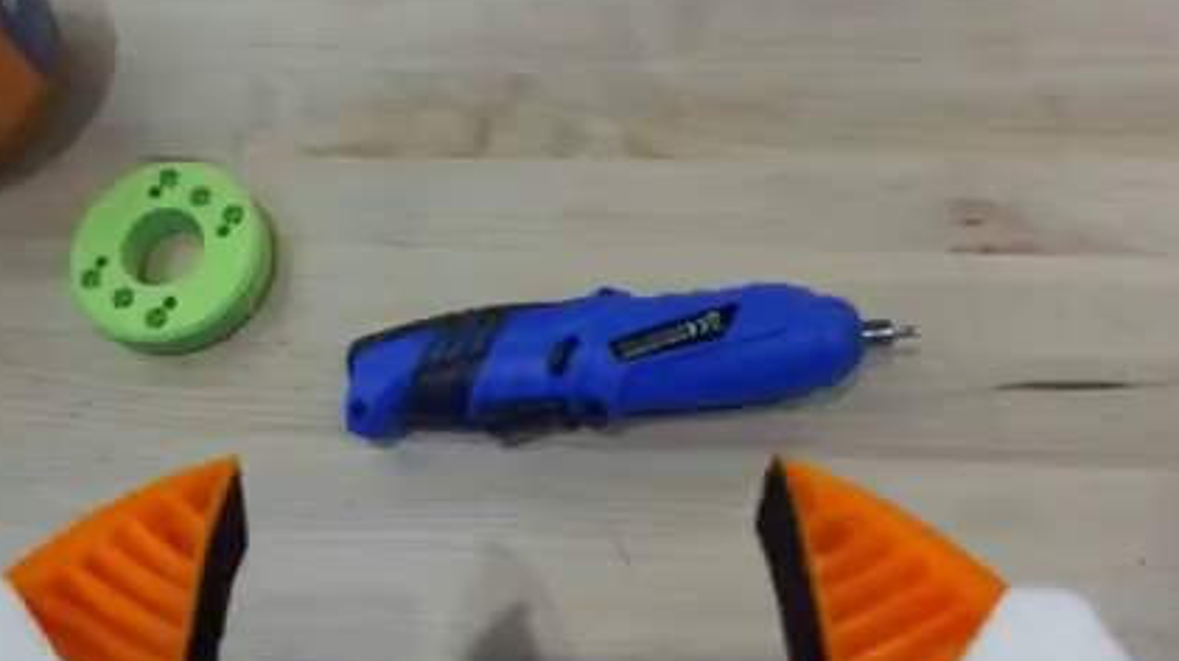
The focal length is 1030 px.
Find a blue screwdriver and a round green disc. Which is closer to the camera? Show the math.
Blue screwdriver: at (533, 368), depth ~ 39.6 cm
Round green disc: at (177, 200), depth ~ 46.1 cm
Comparison: 39.6 < 46.1
Closer: blue screwdriver
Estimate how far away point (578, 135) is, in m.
0.47
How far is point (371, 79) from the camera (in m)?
0.49
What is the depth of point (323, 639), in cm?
41.4
